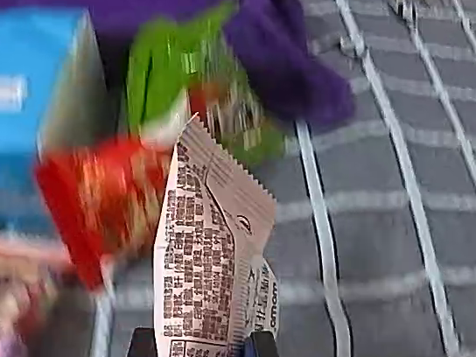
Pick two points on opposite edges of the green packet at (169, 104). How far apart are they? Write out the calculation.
Physical span ≈ 5.1 cm
Endpoints: (127, 121), (245, 76)
Span in pixels = √((245 − 127)² + (121 − 76)²) = 126 px
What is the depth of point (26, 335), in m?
0.172
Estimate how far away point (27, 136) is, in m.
0.177
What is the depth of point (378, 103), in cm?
25.5
